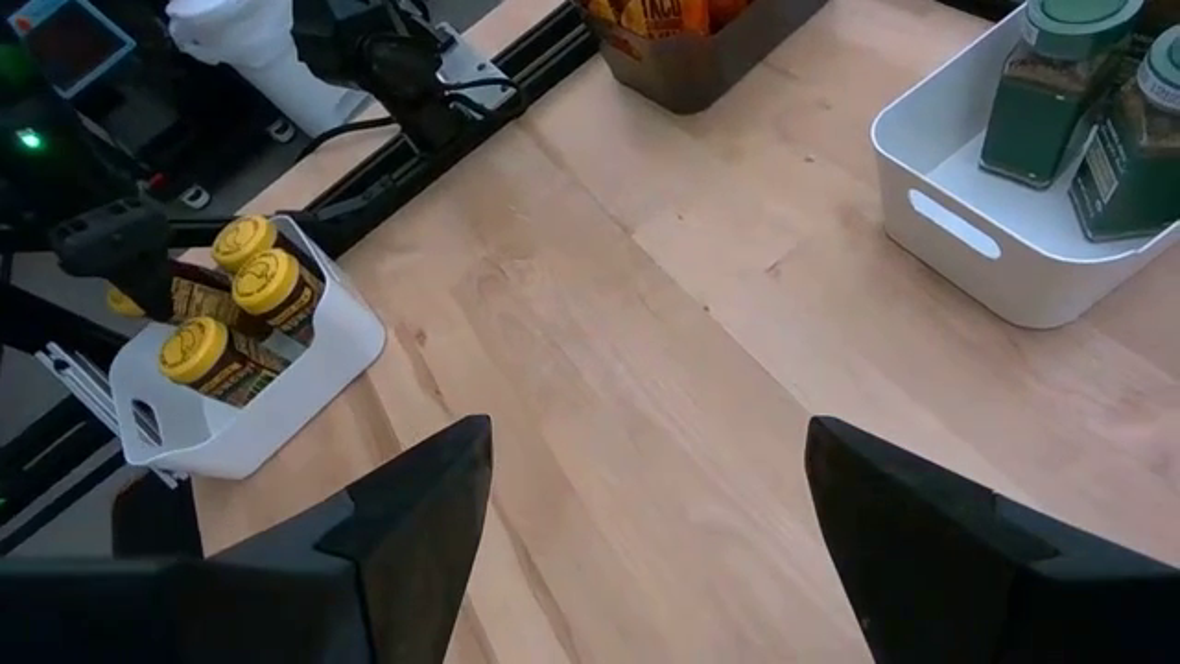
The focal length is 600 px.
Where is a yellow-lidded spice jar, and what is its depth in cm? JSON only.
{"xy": [214, 360], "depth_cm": 41.7}
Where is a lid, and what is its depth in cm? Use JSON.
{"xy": [1072, 37], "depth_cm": 28.0}
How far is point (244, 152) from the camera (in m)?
2.469
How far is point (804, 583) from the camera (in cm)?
31.2
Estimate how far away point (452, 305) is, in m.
0.496
